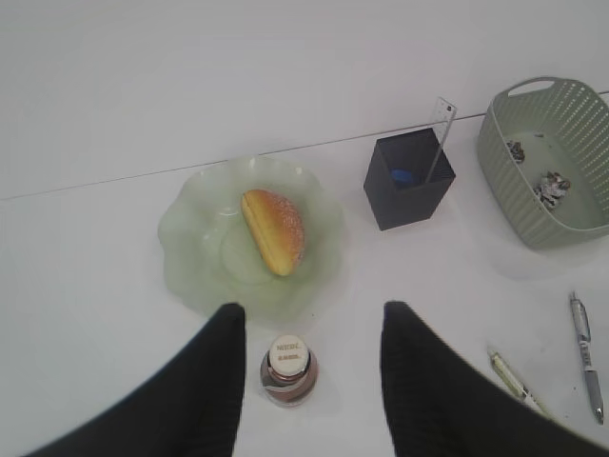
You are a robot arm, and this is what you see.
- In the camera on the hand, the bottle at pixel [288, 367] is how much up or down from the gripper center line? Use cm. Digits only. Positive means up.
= -17.7
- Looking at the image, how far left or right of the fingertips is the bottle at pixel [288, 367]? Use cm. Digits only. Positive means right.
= -1.7
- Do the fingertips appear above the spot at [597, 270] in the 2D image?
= no
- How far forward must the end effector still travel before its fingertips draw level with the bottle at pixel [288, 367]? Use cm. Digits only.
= 20.5
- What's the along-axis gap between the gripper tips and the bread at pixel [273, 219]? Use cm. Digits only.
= 40.2
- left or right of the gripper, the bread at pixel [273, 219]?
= left
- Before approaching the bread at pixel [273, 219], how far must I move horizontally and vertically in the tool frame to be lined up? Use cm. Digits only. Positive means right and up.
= (-4.2, -12.9)
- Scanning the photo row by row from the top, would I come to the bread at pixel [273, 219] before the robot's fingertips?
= yes
